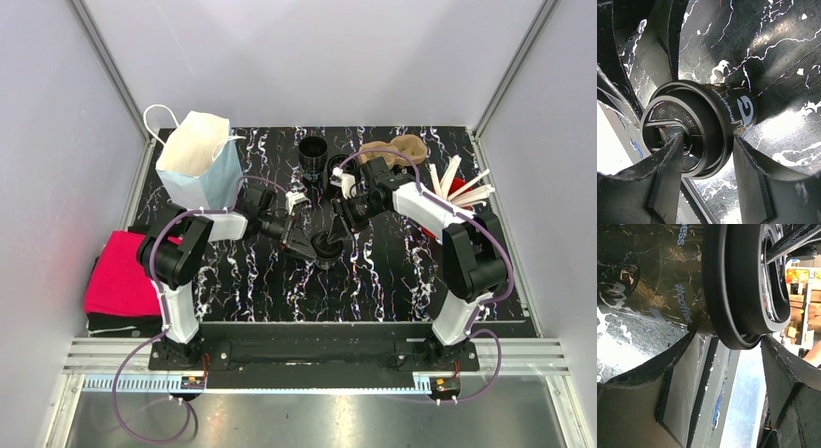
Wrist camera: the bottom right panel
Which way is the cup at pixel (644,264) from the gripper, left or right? left
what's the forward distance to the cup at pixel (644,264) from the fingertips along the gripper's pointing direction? approx. 0.008 m
